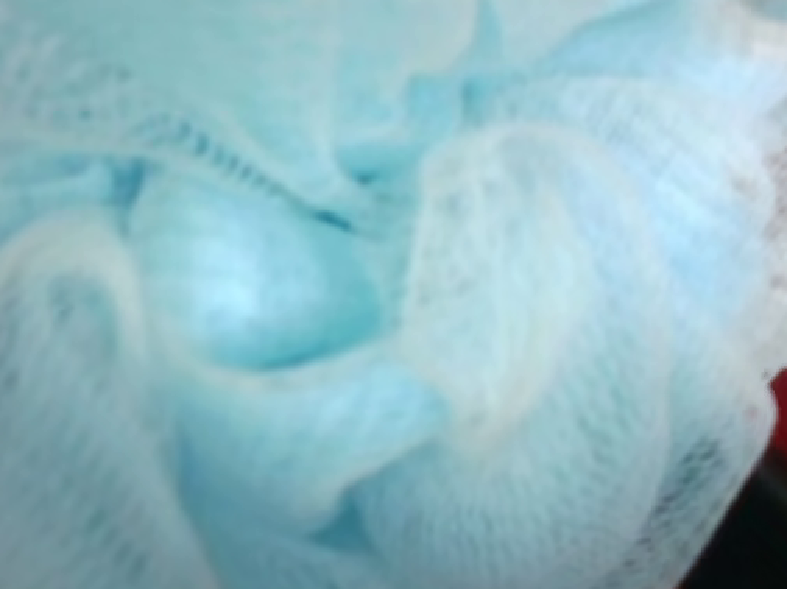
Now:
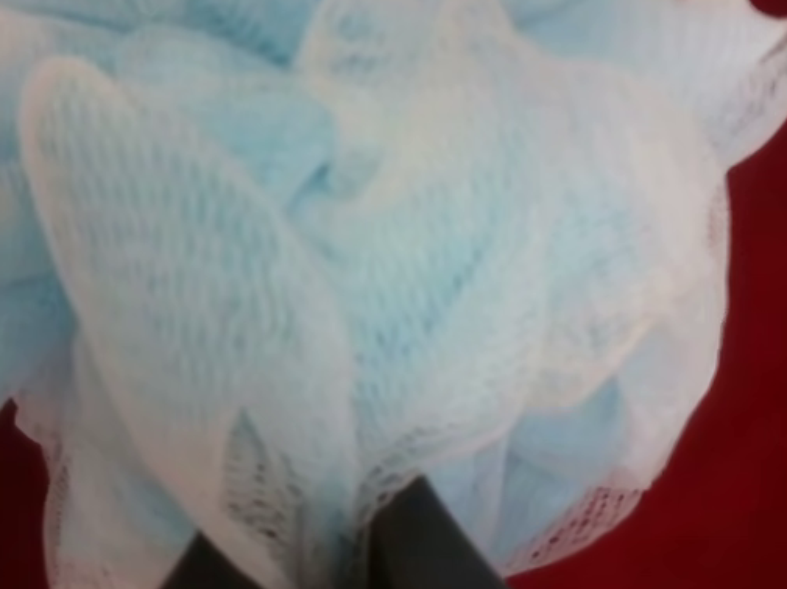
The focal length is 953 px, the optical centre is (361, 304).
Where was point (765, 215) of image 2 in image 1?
out of view
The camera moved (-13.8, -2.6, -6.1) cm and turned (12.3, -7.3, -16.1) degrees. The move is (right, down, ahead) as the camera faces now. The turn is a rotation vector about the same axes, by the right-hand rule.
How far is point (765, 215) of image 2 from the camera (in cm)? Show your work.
In image 1: out of view, so can't triangulate
Depth by eye ≈ 26.5 cm
